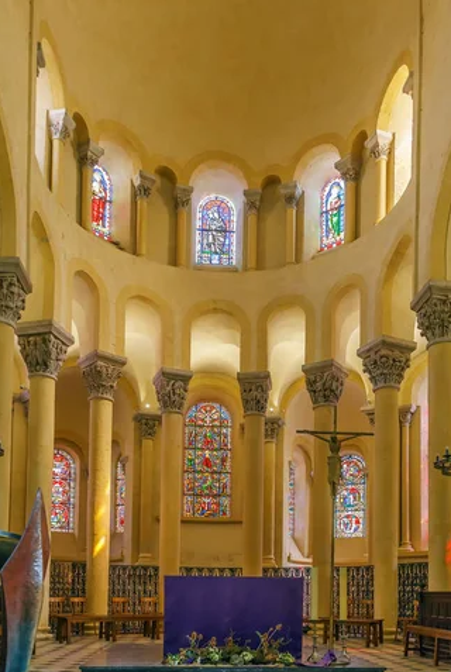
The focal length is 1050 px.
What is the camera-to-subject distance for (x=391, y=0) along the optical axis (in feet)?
75.3

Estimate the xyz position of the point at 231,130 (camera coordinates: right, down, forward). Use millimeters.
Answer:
(168, -5460, 27695)

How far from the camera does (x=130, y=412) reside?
3356 cm

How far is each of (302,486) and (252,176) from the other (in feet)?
39.1

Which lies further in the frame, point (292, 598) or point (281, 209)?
point (281, 209)

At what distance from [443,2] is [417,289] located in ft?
18.0

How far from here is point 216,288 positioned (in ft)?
89.5

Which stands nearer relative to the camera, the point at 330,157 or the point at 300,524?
the point at 330,157

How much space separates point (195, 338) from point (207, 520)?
5.95 metres

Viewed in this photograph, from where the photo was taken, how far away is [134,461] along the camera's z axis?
32299 mm

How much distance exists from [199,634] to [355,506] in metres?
19.4

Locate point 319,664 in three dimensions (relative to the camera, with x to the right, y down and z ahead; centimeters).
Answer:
(127, 445, 1428)

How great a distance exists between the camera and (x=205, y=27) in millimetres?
25908

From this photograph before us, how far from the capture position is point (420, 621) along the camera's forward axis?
62.3 ft

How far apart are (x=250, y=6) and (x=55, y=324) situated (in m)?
9.44

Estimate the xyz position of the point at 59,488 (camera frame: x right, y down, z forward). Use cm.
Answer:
(-539, 495, 3425)

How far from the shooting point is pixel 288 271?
2690cm

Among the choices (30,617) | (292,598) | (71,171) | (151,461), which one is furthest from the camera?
(151,461)

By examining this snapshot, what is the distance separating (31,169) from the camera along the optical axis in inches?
793

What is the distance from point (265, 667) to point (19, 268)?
8.39m

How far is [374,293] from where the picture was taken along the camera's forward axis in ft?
77.5

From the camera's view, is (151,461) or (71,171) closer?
(71,171)

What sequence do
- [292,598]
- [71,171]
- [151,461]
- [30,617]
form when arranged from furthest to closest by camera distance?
[151,461] → [71,171] → [292,598] → [30,617]
